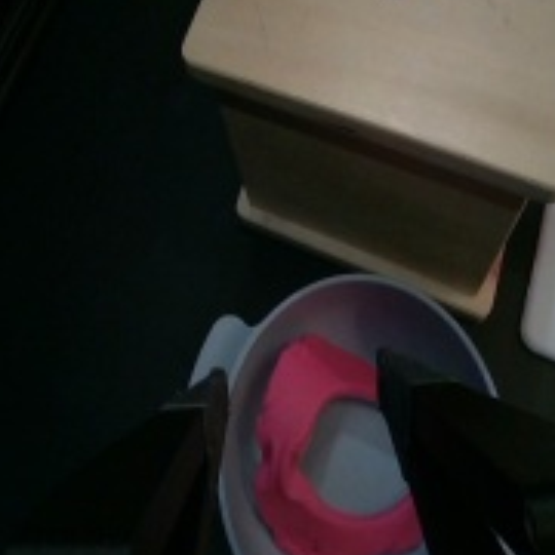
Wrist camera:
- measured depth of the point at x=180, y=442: 3.8 inches.
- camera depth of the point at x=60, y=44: 16.3 inches.
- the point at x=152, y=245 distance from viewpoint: 13.6 inches.
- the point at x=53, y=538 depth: 2.8 inches.
